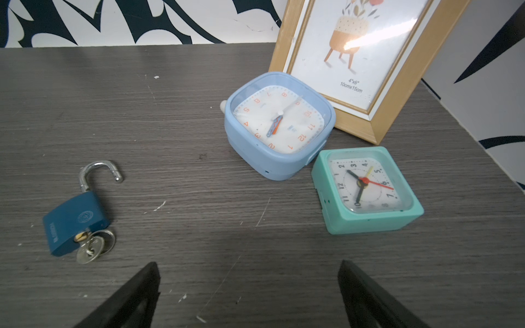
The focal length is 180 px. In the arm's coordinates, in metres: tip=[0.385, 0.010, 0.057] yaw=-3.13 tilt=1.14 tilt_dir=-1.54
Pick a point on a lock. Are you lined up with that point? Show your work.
Lock: pixel (77, 217)
Where the gripper would land if it went straight down: (251, 285)
Offset right in the picture: about -0.138 m
Offset up in the picture: about 0.043 m
Picture right, in the arm's axes = (cos(yaw), sin(yaw)) = (cos(-3.13), sin(-3.13)) = (-1.000, -0.012)
Picture up, in the arm's axes = (-sin(yaw), cos(yaw)) = (0.012, -1.000)
Move = offset right * picture right + offset up * picture up = -0.138 * (-1.000, -0.012) + 0.043 * (0.012, -1.000) = (0.139, -0.041) m
Goal = tip + move = (0.385, 0.010) + (0.139, -0.041) = (0.524, -0.031) m
Length of the move = sqrt(0.139^2 + (-0.041)^2) = 0.145 m
Lined up (within 0.02 m)? 0.145 >= 0.02, so no
